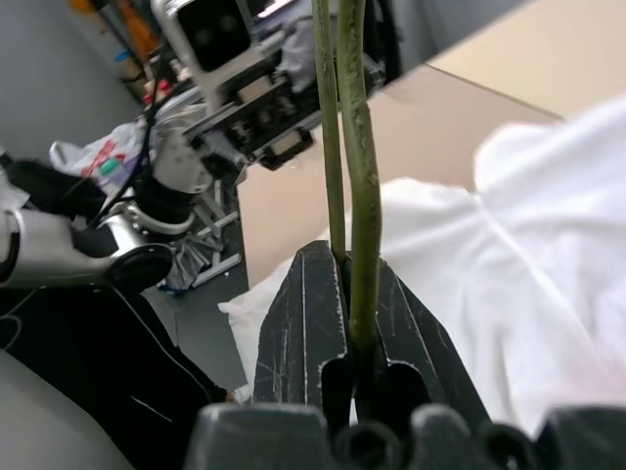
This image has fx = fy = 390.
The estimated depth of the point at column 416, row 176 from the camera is 17.4 in.
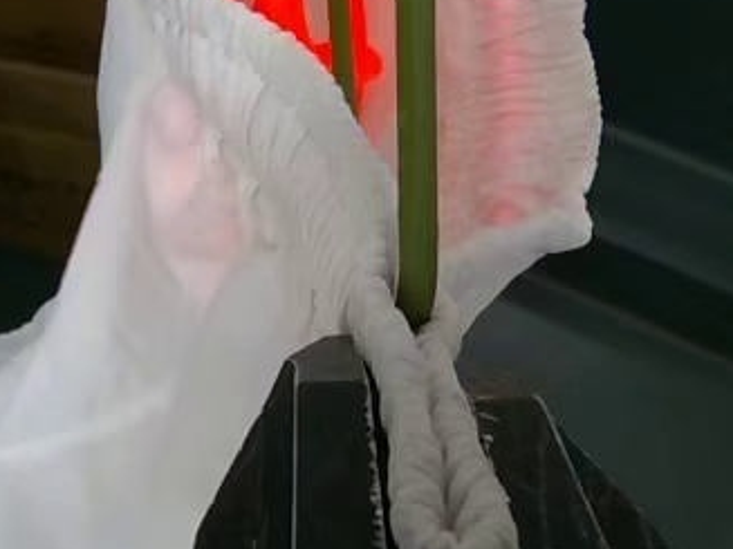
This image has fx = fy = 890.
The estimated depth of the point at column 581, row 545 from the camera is 2.5 in.
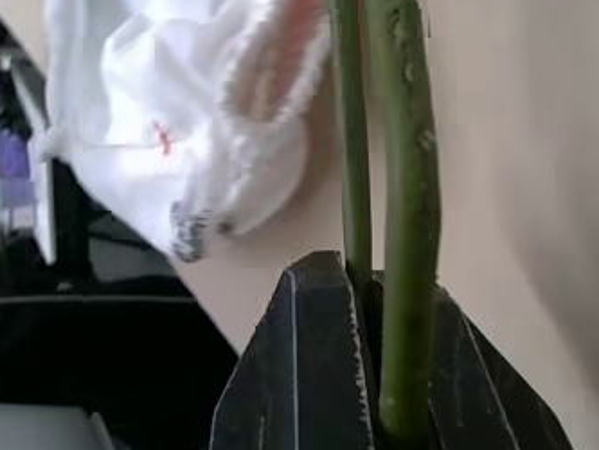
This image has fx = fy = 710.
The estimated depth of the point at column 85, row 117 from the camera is 12.5 in.
